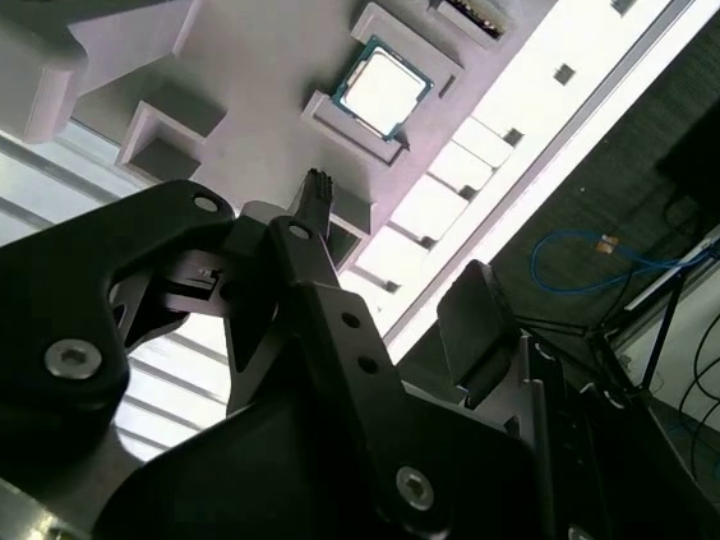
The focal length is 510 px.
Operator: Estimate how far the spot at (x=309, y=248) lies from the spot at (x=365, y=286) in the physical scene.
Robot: ~8.9 in
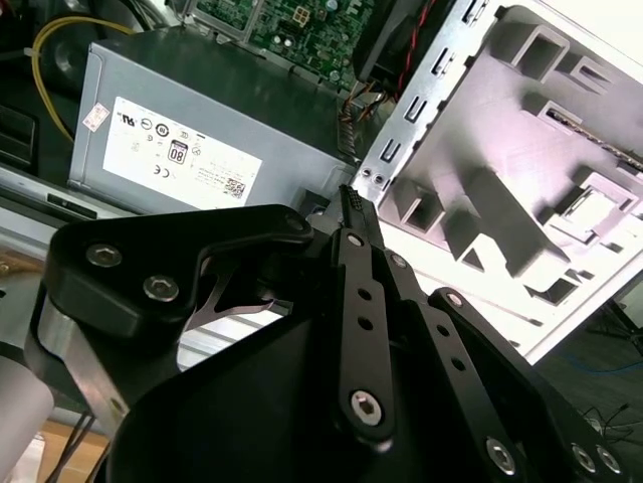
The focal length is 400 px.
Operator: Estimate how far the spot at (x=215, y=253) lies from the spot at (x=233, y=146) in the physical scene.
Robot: ~4.9 in
